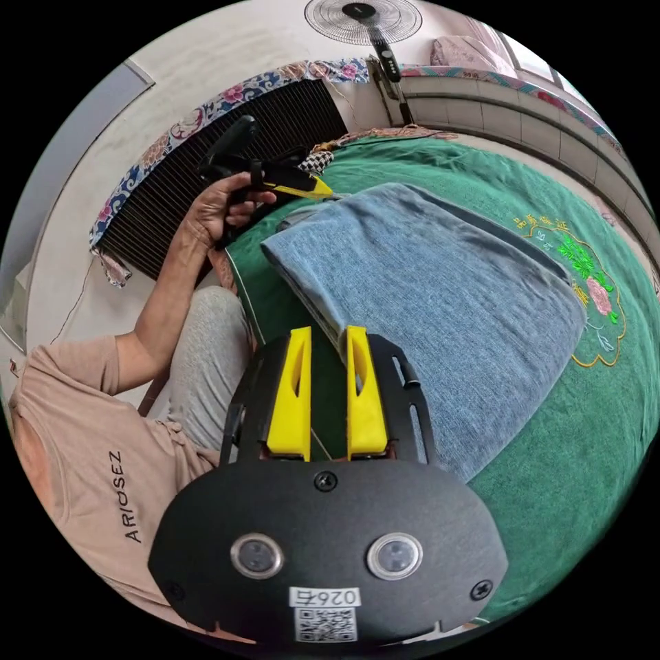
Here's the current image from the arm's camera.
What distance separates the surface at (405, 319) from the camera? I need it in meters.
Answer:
0.208 meters.
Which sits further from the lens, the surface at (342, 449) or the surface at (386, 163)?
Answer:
The surface at (386, 163).
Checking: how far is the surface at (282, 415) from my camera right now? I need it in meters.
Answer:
0.070 meters.
